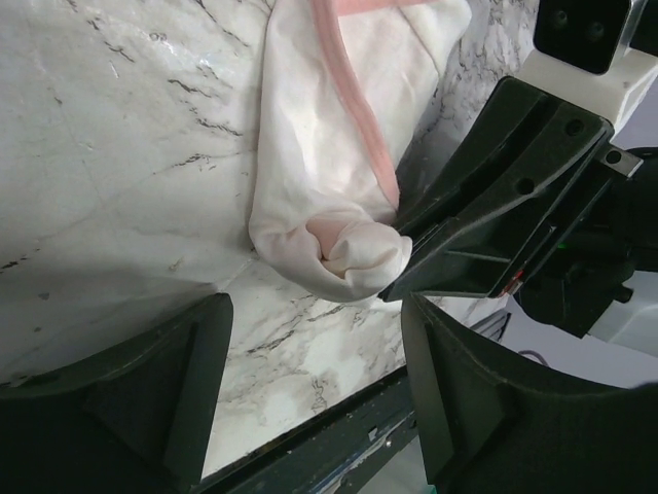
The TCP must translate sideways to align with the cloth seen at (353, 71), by 15 mm to the right.
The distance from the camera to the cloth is 151 mm.
